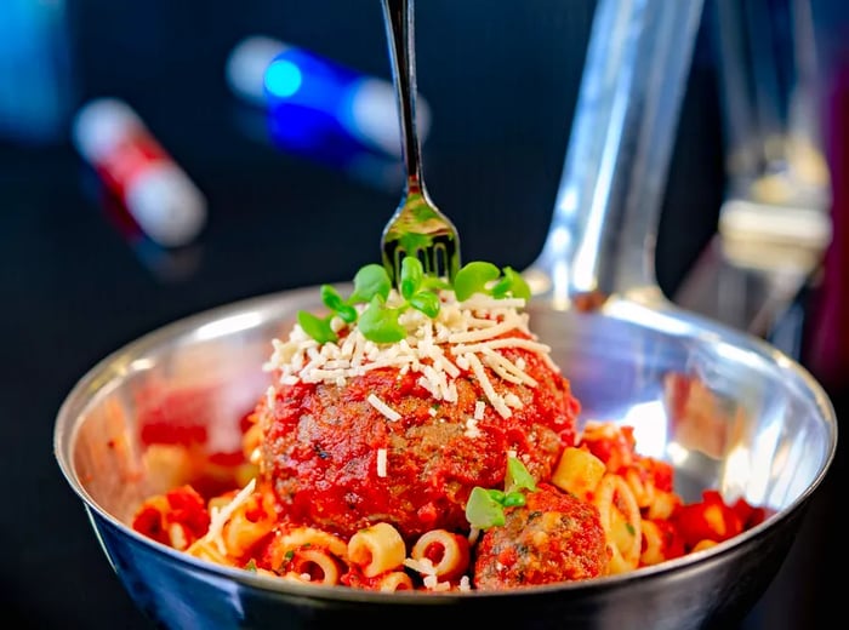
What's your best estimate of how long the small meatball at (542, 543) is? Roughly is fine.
4 cm
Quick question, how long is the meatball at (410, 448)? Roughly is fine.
9 cm
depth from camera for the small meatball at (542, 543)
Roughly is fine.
48 cm
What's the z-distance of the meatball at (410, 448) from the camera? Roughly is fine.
51 cm
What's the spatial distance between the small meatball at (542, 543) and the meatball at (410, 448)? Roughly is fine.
5 cm
